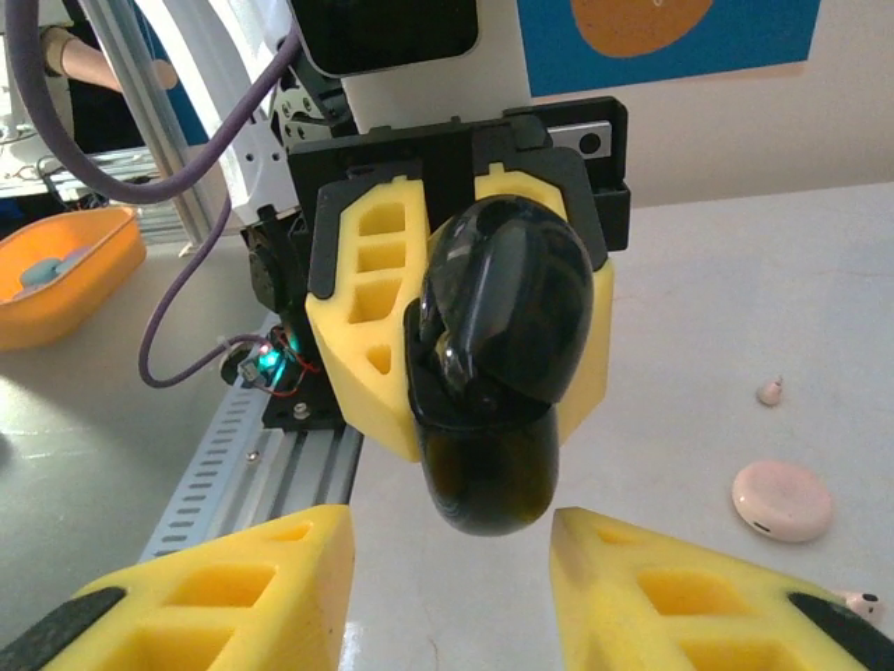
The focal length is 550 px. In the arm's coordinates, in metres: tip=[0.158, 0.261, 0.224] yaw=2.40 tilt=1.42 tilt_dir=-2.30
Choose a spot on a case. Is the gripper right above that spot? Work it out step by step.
Case: pixel (503, 364)
Spot straight below the gripper: (452, 531)
Offset right in the image ≈ 0.011 m
Offset up in the image ≈ 0.000 m
Image right, in the arm's axes = (cos(yaw), sin(yaw)) = (cos(2.40), sin(2.40)) = (-0.737, 0.675)
Image up, in the arm's axes = (-sin(yaw), cos(yaw)) = (-0.675, -0.737)
Move = offset right × image right + offset up × image up = 0.011 × (-0.737, 0.675) + 0.000 × (-0.675, -0.737) = (-0.008, 0.007) m
Target = tip + move = (0.158, 0.261) + (-0.008, 0.007) = (0.150, 0.268) m
Distance to move = √((-0.008)² + 0.007²) = 0.011 m
Lined up (within 0.02 m)? 0.011 < 0.02, so yes
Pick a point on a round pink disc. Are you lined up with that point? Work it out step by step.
Round pink disc: pixel (782, 501)
Spot straight below the gripper: (452, 531)
Offset right in the image ≈ 0.164 m
Offset up in the image ≈ 0.138 m
Image right, in the arm's axes = (cos(yaw), sin(yaw)) = (cos(2.40), sin(2.40)) = (-0.737, 0.675)
Image up, in the arm's axes = (-sin(yaw), cos(yaw)) = (-0.675, -0.737)
Move = offset right × image right + offset up × image up = 0.164 × (-0.737, 0.675) + 0.138 × (-0.675, -0.737) = (-0.214, 0.009) m
Target = tip + move = (0.158, 0.261) + (-0.214, 0.009) = (-0.056, 0.270) m
Distance to move = √((-0.214)² + 0.009²) = 0.214 m
Lined up (within 0.02 m)? 0.214 ≥ 0.02, so no
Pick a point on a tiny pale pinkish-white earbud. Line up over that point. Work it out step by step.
Tiny pale pinkish-white earbud: pixel (768, 393)
Spot straight below the gripper: (452, 531)
Offset right in the image ≈ 0.201 m
Offset up in the image ≈ 0.233 m
Image right, in the arm's axes = (cos(yaw), sin(yaw)) = (cos(2.40), sin(2.40)) = (-0.737, 0.675)
Image up, in the arm's axes = (-sin(yaw), cos(yaw)) = (-0.675, -0.737)
Move = offset right × image right + offset up × image up = 0.201 × (-0.737, 0.675) + 0.233 × (-0.675, -0.737) = (-0.305, -0.036) m
Target = tip + move = (0.158, 0.261) + (-0.305, -0.036) = (-0.147, 0.225) m
Distance to move = √((-0.305)² + (-0.036)²) = 0.307 m
Lined up before moving (within 0.02 m)? 0.307 ≥ 0.02, so no
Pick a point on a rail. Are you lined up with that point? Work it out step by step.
Rail: pixel (238, 448)
Spot straight below the gripper: (452, 531)
Offset right in the image ≈ -0.193 m
Offset up in the image ≈ 0.238 m
Image right, in the arm's axes = (cos(yaw), sin(yaw)) = (cos(2.40), sin(2.40)) = (-0.737, 0.675)
Image up, in the arm's axes = (-sin(yaw), cos(yaw)) = (-0.675, -0.737)
Move = offset right × image right + offset up × image up = -0.193 × (-0.737, 0.675) + 0.238 × (-0.675, -0.737) = (-0.018, -0.306) m
Target = tip + move = (0.158, 0.261) + (-0.018, -0.306) = (0.140, -0.045) m
Distance to move = √((-0.018)² + (-0.306)²) = 0.307 m
Lined up (within 0.02 m)? 0.307 ≥ 0.02, so no
